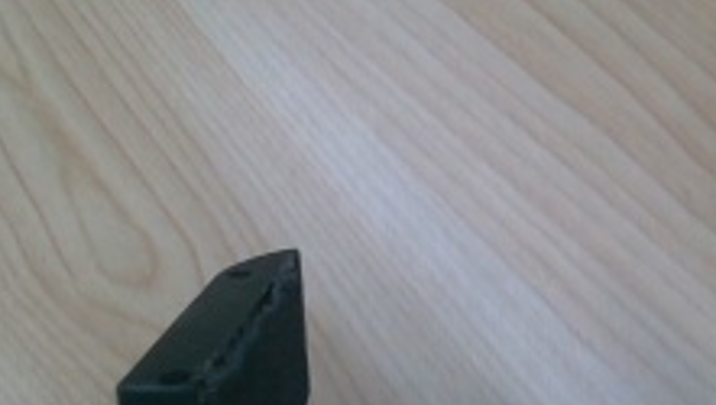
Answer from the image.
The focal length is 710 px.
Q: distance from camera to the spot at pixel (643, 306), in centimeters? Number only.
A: 14
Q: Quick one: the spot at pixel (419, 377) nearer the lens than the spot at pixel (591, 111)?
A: Yes
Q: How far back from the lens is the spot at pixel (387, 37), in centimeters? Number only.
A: 18
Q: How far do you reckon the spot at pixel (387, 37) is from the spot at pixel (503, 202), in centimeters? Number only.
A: 5
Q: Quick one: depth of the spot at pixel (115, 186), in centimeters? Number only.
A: 15
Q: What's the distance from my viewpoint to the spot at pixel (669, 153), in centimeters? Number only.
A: 16
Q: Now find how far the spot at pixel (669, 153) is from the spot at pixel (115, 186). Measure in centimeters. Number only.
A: 12
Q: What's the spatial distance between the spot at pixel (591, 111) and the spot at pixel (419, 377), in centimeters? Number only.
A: 8
